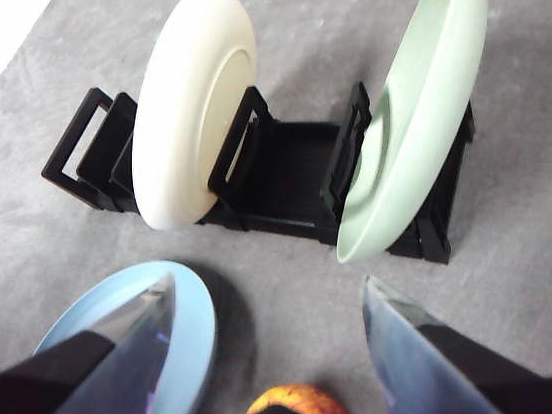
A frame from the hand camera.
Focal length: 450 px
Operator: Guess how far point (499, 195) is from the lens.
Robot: 33.6 cm
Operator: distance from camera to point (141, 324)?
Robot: 10.1 cm
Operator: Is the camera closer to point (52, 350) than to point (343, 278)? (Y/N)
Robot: Y
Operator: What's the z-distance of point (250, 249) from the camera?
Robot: 41.2 cm
